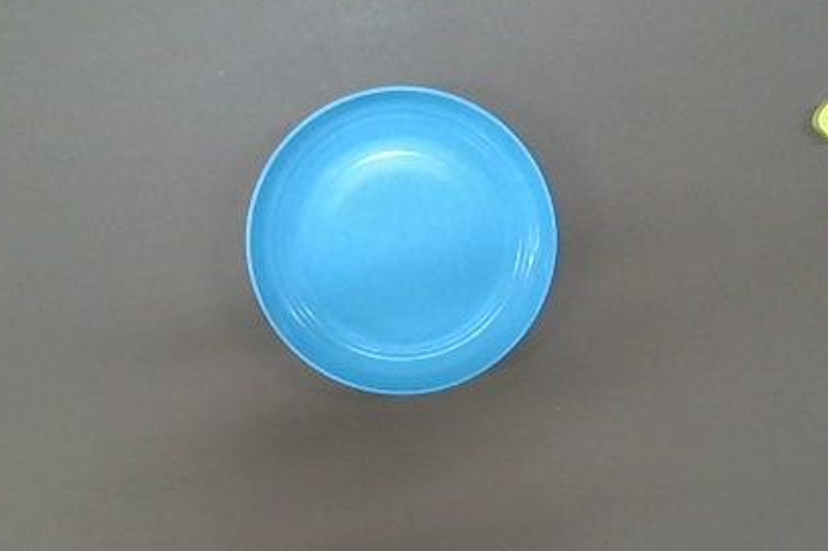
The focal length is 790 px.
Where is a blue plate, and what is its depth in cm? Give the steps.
Pixel: (400, 229)
Edge pixels: (247, 241), (556, 241)
Size in the image = 556 - 247 = 309 px
Physical size ≈ 19.6 cm
Depth = focal length × physical size / size in the image = 790 × 19.6 / 309 = 50.1 cm
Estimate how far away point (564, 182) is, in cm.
51.5
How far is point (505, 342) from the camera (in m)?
0.52
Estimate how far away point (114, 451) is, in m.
0.55
